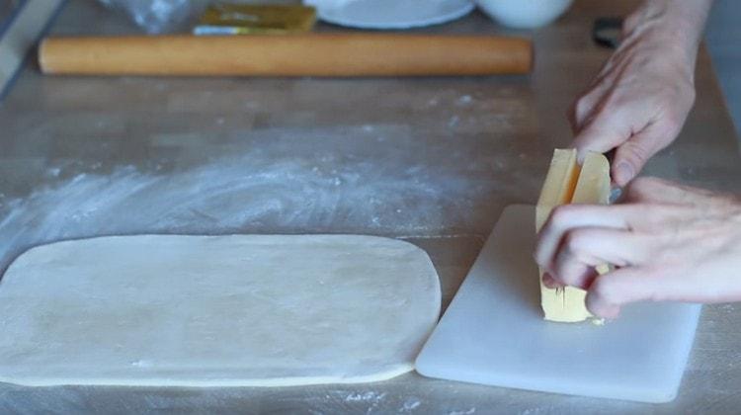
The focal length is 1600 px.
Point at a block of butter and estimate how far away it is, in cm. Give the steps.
Pixel: (571, 193)
Opposite edges: (561, 321), (575, 151)
Size in pixels = sqrt((575 - 561)^2 + (321 - 151)^2) = 171 px
True size ≈ 12.2 cm
Distance from the camera = focal length * true size / size in pixels = 1600 * 12.2 / 171 = 114.2 cm
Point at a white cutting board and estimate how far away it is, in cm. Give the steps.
Pixel: (550, 349)
Opposite edges: (450, 307), (685, 365)
Size in pixels = sqrt((685 - 450)^2 + (365 - 307)^2) = 242 px
True size ≈ 17.2 cm
Distance from the camera = focal length * true size / size in pixels = 1600 * 17.2 / 242 = 113.7 cm
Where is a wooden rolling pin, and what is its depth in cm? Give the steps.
Pixel: (284, 53)
Opposite edges: (39, 57), (529, 53)
Size in pixels = sqrt((529 - 39)^2 + (57 - 53)^2) = 490 px
True size ≈ 46.4 cm
Distance from the camera = focal length * true size / size in pixels = 1600 * 46.4 / 490 = 151.5 cm
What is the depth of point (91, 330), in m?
1.193
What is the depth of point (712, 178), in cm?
133.0
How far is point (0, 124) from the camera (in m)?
1.498
